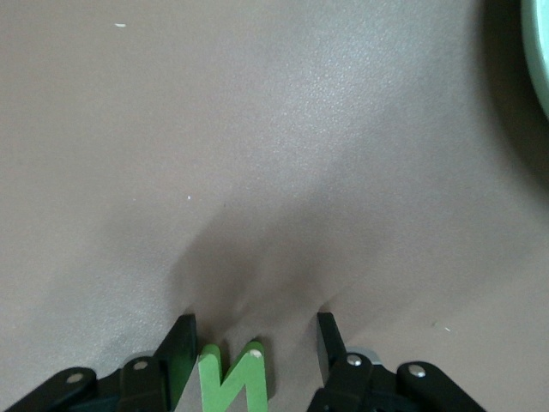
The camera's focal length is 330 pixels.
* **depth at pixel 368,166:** 14.8 cm
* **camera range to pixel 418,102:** 14.6 cm
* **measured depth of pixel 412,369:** 10.4 cm
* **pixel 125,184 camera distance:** 15.0 cm
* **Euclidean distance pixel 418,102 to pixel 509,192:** 5.8 cm
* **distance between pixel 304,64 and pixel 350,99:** 2.6 cm
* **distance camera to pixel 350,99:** 14.6 cm
